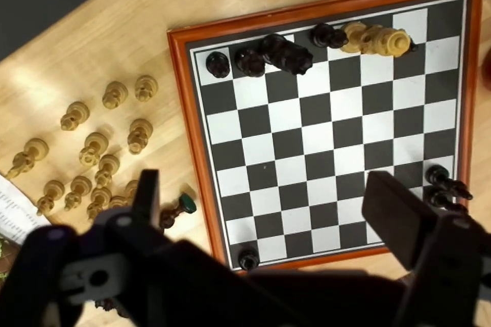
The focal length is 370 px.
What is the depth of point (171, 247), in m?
0.094
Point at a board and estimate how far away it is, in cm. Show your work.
Pixel: (319, 139)
Edges: (193, 157), (472, 103)
Apparent size = sqrt((472 - 193)**2 + (157 - 103)**2) = 284 px
Real size ~ 36.8 cm
Depth = focal length * real size / apparent size = 370 * 36.8 / 284 = 47.9 cm
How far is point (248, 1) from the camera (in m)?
0.449
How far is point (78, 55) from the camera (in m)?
0.465
